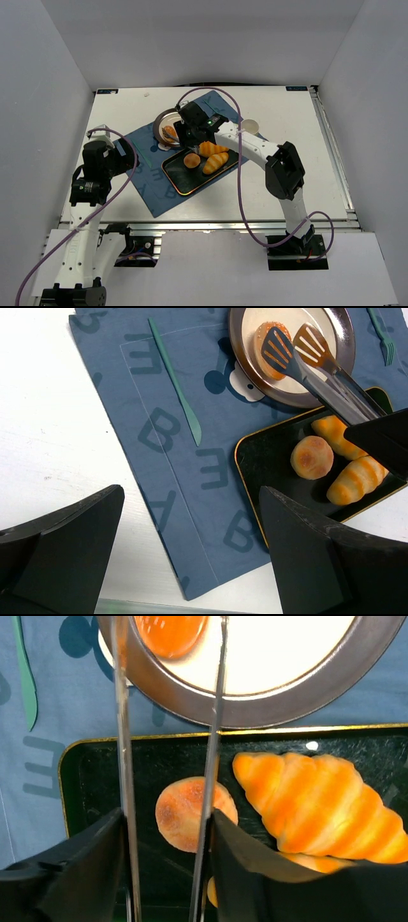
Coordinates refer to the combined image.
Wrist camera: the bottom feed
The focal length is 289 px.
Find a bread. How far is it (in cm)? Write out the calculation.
Pixel: (169, 627)
Edge pixels: (139, 631), (203, 631)
Size in pixels = 203 - 139 = 64 px
Real size ≈ 4.7 cm
Depth = focal length * real size / size in pixels = 289 * 4.7 / 64 = 21.2 cm
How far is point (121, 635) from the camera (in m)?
0.224
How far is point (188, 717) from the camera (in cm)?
22.1
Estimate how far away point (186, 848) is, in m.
0.240
